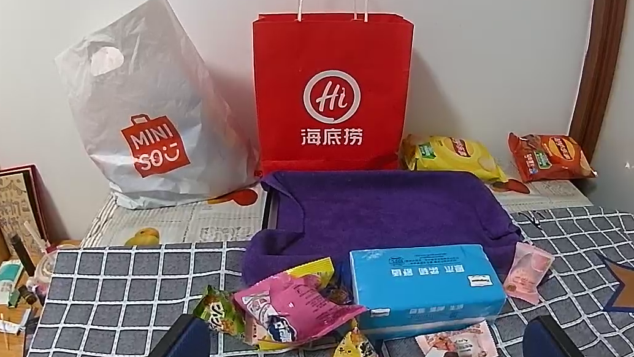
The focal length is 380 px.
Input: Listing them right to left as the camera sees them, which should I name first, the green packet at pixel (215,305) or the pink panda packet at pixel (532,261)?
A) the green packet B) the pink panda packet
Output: B)
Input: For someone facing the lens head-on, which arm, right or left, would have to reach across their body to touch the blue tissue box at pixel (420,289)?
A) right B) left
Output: A)
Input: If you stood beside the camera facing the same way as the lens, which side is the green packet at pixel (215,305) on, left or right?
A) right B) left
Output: B)
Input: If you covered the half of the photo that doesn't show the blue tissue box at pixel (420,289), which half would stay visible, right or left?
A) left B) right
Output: B)
